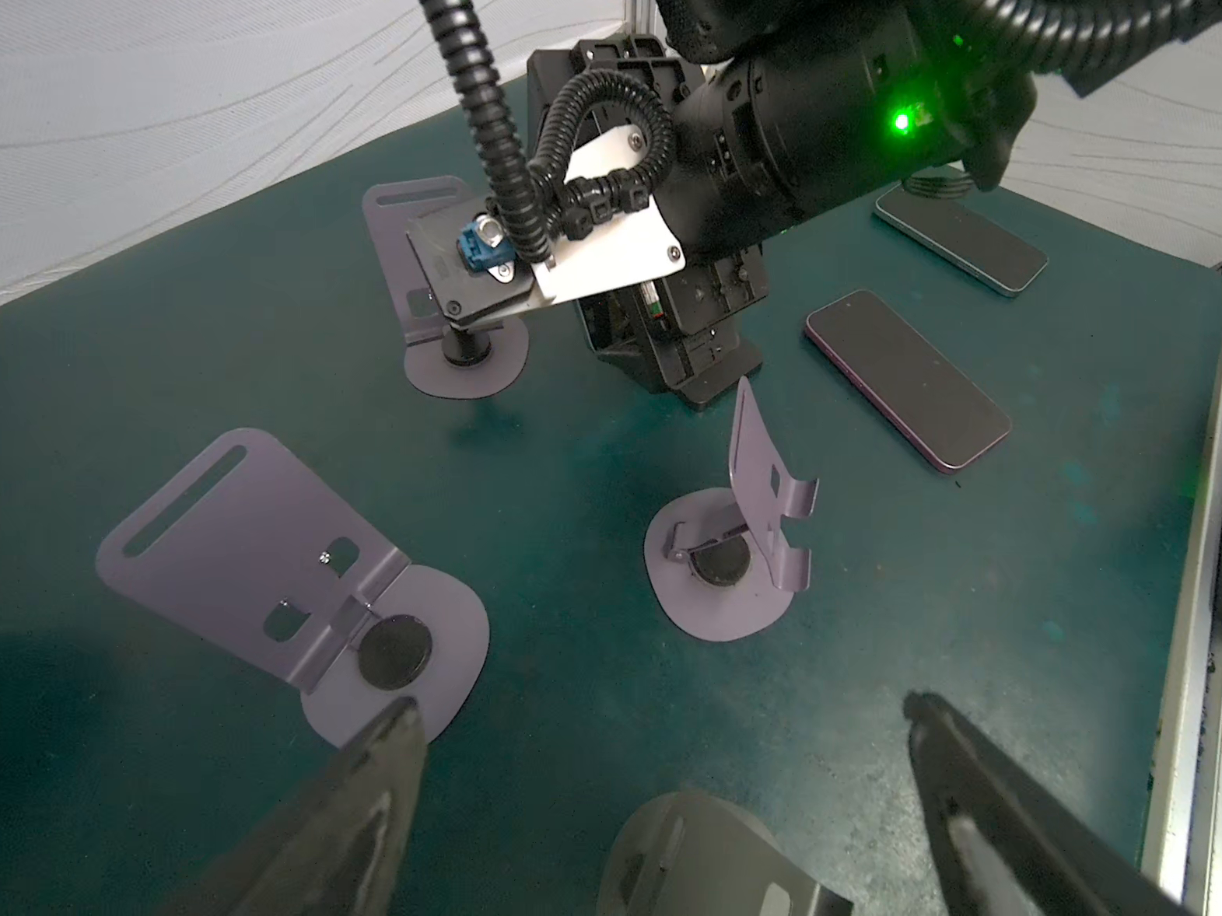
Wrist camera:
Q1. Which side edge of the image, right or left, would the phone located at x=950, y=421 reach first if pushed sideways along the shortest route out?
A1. Right.

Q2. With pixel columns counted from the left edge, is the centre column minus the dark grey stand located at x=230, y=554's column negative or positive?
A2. Positive.

